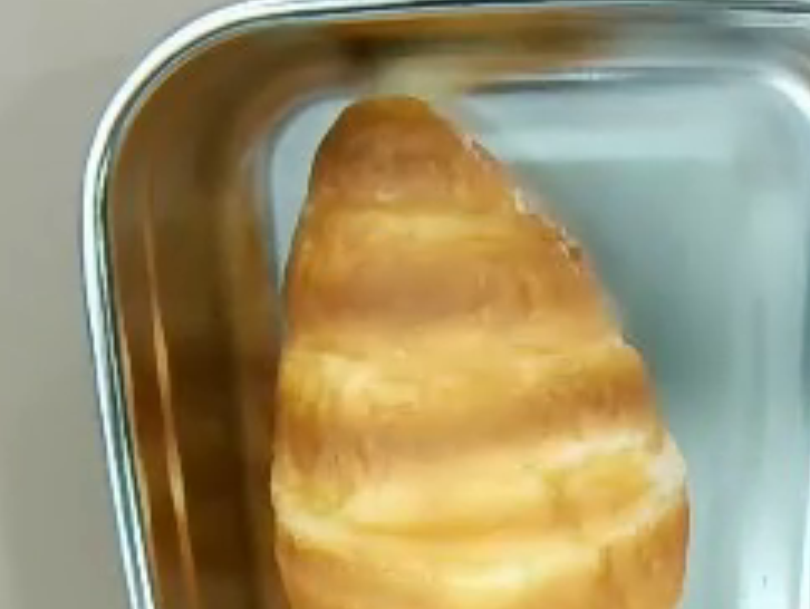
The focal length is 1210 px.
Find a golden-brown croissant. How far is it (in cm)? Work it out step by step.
Pixel: (476, 486)
Opposite edges: (269, 498), (687, 498)
Apparent span = 687 − 269 = 418 px
Actual span ≈ 6.6 cm
Distance from the camera = focal length × actual span ÷ apparent span = 1210 × 6.6 ÷ 418 = 19.1 cm
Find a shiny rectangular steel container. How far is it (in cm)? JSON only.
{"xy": [788, 269], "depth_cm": 21.3}
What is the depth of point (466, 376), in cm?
17.7
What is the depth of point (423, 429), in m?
0.177
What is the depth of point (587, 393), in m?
0.181
